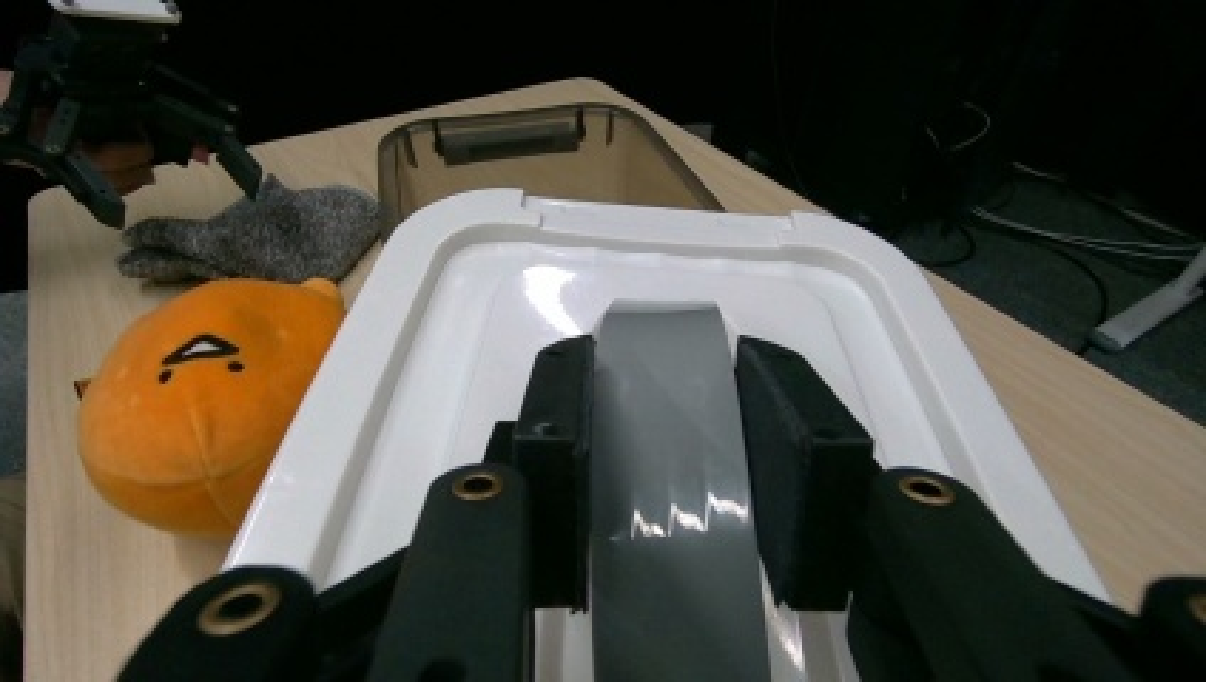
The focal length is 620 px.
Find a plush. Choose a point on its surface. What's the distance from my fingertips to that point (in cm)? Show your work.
Where the fingertips would meet: pixel (651, 377), depth ≈ 11.2 cm
Plush: pixel (197, 385), depth ≈ 25.2 cm
Ahead = object depth - fingertip depth = 25.2 - 11.2 = 14.0 cm
Right of the fingertips ≈ -17.5 cm
Down from the fingertips ≈ 1.2 cm
Straight-line distance = √(ahead² + right² + down²) = √(14.0² + (-17.5)² + 1.2²) = 22.4 cm
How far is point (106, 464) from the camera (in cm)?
24.9
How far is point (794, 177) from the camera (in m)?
1.826
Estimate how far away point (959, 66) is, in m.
1.631
